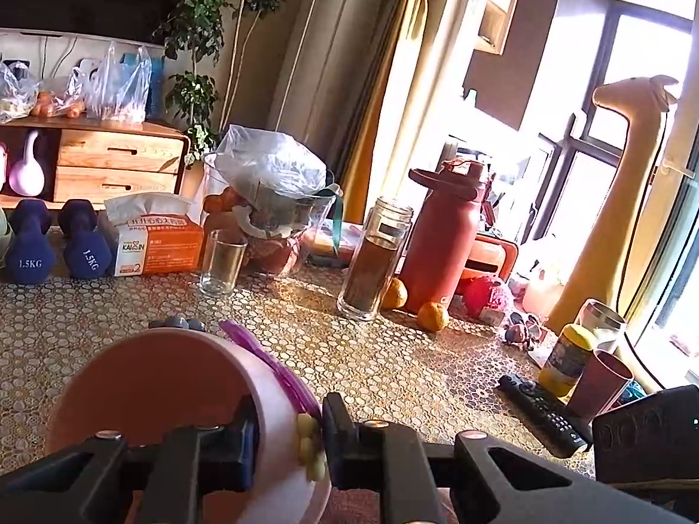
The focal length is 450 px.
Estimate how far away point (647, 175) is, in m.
0.864
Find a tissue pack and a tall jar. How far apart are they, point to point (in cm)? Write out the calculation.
Tissue pack: at (147, 233), depth ≈ 55.6 cm
Tall jar: at (373, 266), depth ≈ 61.7 cm
Difference across the image ≈ 30.3 cm
Depth difference = 61.7 - 55.6 = 6.1 cm
Total distance = sqrt(difference across the image^2 + depth difference^2) = sqrt(30.3^2 + 6.1^2) = 30.9 cm
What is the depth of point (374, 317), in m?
0.653
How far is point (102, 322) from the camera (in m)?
0.467
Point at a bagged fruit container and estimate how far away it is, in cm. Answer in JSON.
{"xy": [277, 193], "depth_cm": 61.8}
